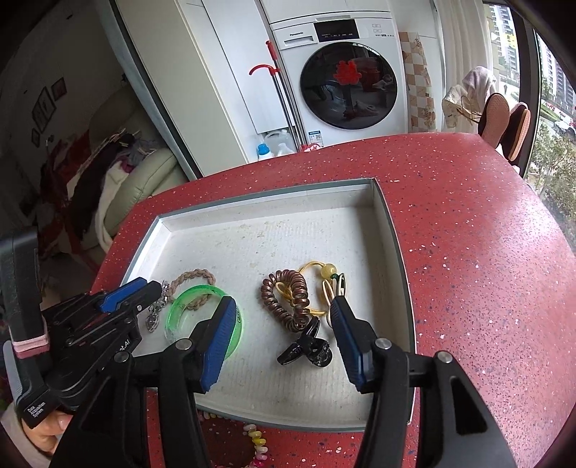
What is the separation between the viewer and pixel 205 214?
270mm

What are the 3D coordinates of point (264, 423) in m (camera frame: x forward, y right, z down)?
(0.100, -0.010, 0.106)

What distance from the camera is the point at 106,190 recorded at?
2.594 ft

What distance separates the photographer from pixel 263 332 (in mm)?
171

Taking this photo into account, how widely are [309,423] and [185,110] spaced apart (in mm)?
1061

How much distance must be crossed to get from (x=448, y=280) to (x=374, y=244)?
78 millimetres

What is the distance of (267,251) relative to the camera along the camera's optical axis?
224 millimetres

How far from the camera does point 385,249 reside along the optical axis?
0.177m

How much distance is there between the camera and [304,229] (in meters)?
0.230

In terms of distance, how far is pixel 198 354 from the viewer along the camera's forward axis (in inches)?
2.89

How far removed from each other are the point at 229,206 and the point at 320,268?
5.23 inches

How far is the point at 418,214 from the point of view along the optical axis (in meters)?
0.201

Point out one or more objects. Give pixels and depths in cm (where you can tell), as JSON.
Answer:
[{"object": "bead", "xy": [328, 270], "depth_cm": 17.8}, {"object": "silver charm bracelet", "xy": [154, 320]}, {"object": "black clip", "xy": [306, 351], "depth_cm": 13.8}, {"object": "brown coil band", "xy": [284, 279]}, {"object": "shallow white tray", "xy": [396, 252], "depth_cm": 14.9}, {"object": "green translucent bangle", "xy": [194, 288]}]

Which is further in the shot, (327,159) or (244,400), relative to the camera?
(327,159)

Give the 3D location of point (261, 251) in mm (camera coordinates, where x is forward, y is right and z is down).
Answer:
(227, -21, 5)

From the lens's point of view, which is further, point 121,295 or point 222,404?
point 121,295

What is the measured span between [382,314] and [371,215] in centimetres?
10.6

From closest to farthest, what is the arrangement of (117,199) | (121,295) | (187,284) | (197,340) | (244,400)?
(197,340) < (244,400) < (121,295) < (187,284) < (117,199)
